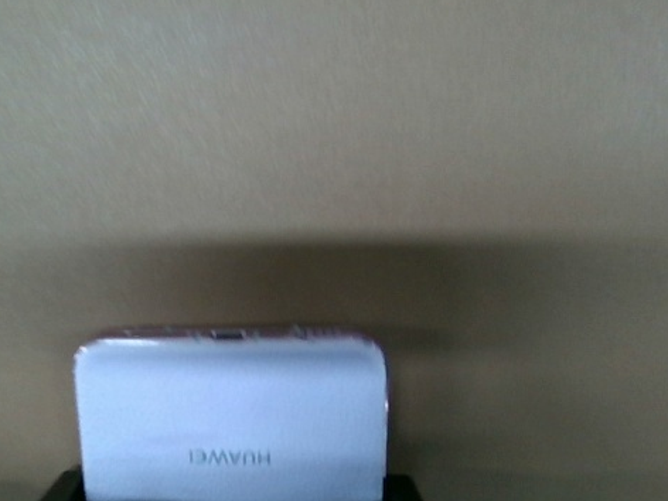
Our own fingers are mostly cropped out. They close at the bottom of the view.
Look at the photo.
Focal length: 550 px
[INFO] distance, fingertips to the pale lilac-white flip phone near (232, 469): 1.4 inches
